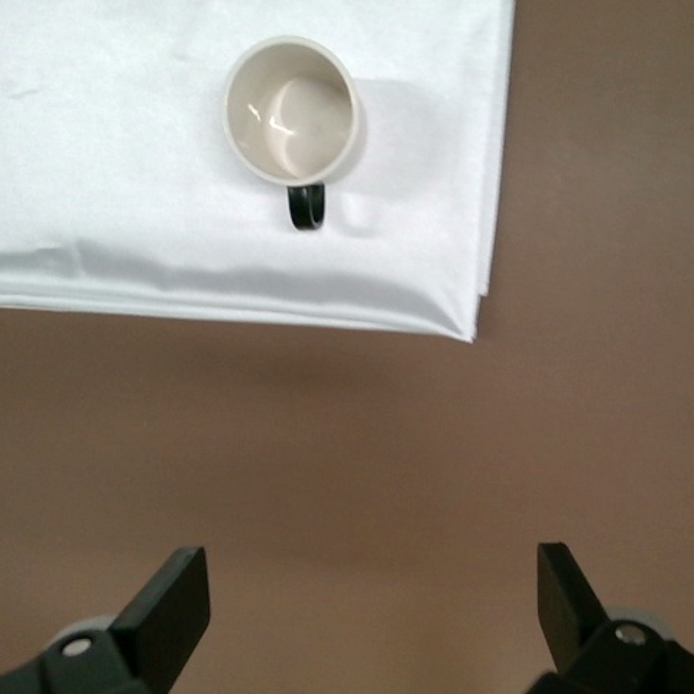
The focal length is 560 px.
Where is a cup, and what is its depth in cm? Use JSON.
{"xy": [289, 94], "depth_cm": 45.5}
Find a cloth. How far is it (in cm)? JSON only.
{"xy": [100, 194], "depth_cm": 47.2}
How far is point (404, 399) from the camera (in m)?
0.503
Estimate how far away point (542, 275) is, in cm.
47.5
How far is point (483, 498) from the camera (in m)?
0.520
